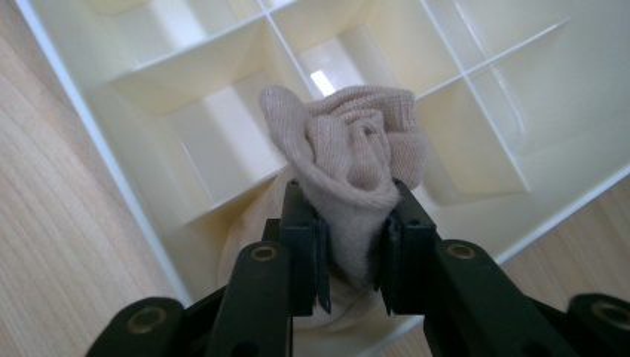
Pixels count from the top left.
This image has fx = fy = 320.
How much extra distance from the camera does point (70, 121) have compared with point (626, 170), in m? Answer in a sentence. The camera's distance to point (70, 121) is greater than its distance to point (626, 170) by 0.048m.
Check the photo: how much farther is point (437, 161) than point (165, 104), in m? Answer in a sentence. Behind point (165, 104), at a greater camera distance, sits point (437, 161), by 0.029m.
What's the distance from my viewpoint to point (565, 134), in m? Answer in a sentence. The z-distance from the camera to point (565, 134) is 0.166m.
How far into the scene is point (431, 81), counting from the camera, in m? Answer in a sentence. From the viewpoint of this photo, point (431, 81) is 0.161m away.
